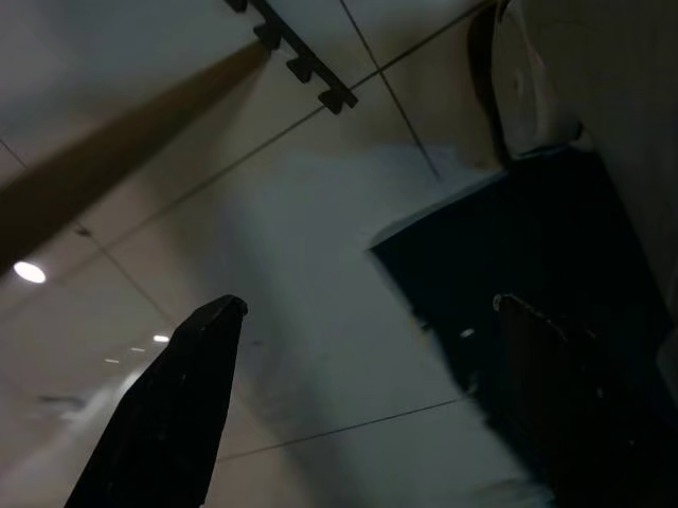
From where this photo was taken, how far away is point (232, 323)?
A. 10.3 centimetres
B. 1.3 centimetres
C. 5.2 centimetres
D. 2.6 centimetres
A. 10.3 centimetres

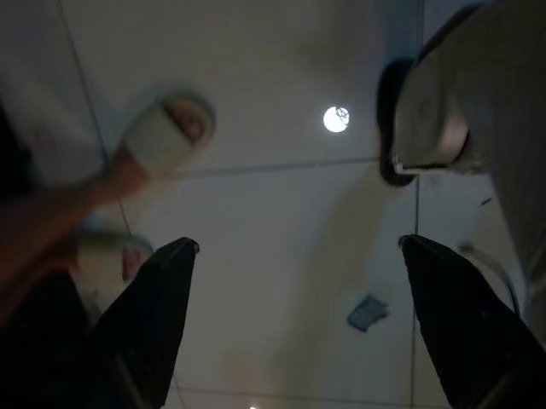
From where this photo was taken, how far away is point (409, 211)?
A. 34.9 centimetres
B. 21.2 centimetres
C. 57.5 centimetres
C. 57.5 centimetres

